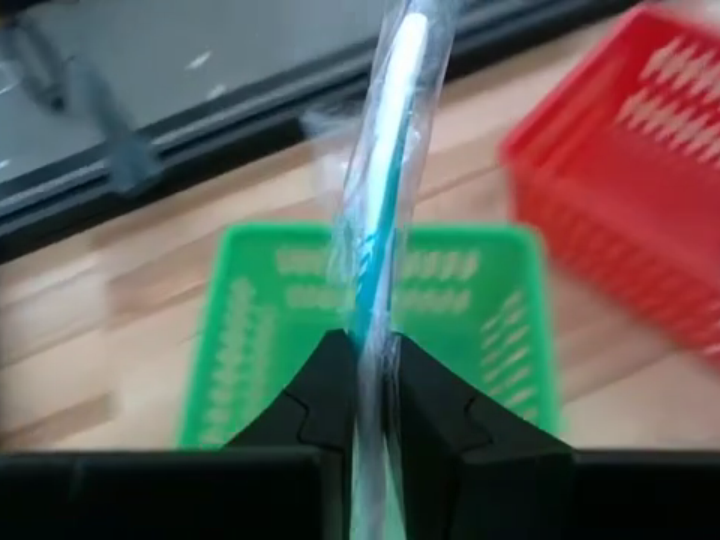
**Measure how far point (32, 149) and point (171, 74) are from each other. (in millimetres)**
499

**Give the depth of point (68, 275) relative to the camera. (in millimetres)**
241

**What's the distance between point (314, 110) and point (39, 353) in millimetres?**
186

